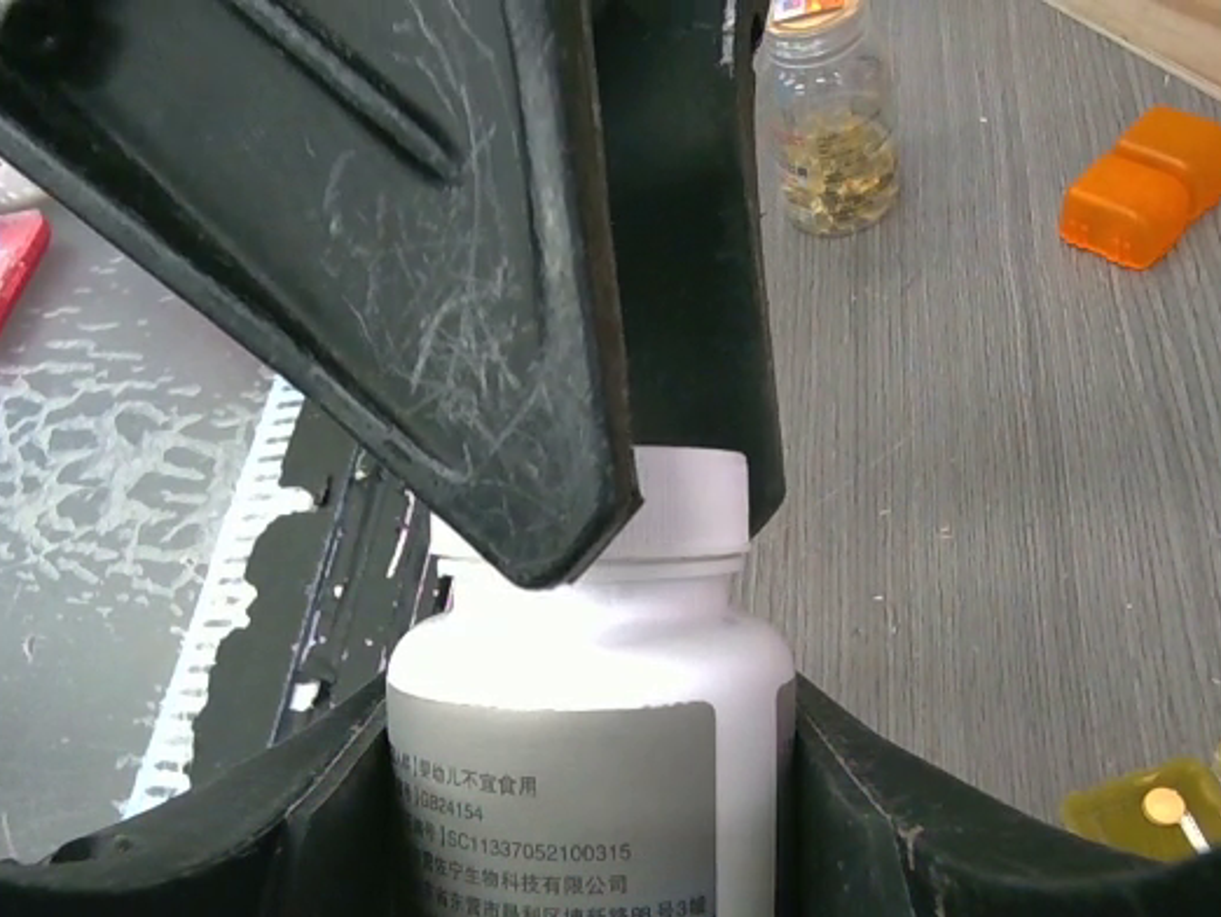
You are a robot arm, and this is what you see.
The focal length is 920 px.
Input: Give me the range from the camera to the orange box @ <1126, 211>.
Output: 13.2 inches.
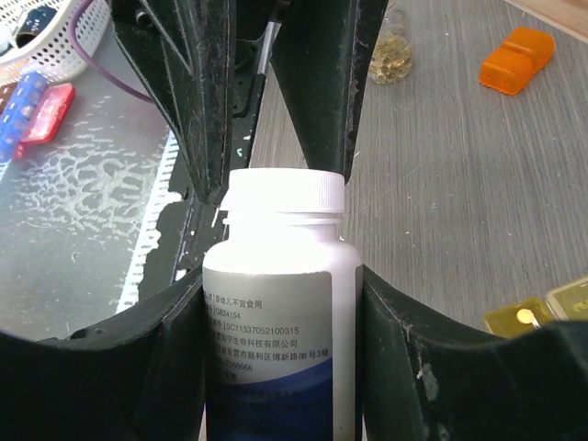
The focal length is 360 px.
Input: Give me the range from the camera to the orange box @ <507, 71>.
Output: 12.7 inches.
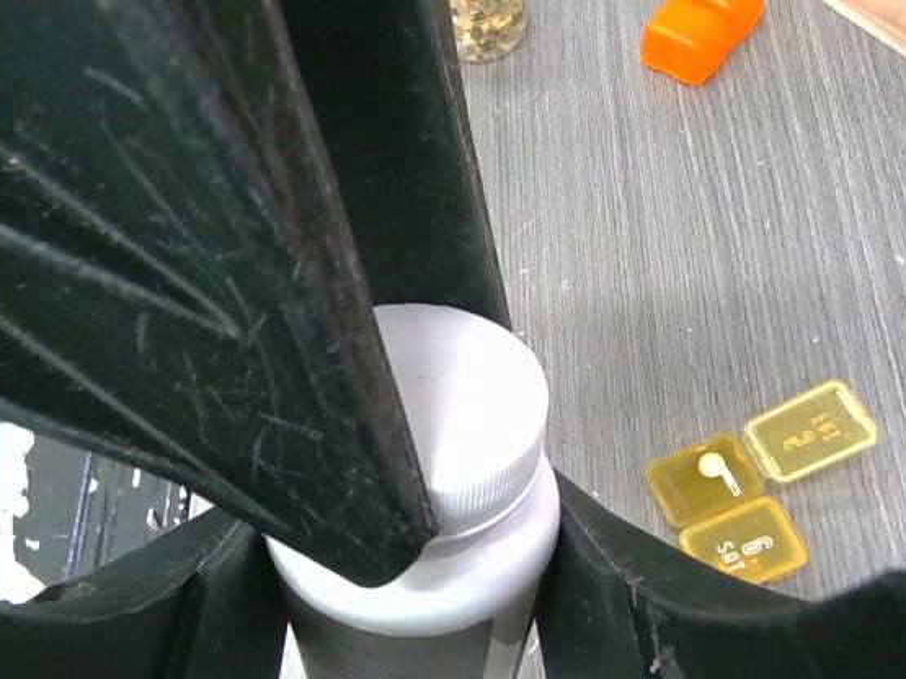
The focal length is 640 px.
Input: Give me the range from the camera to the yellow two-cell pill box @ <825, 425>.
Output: 9.7 inches.
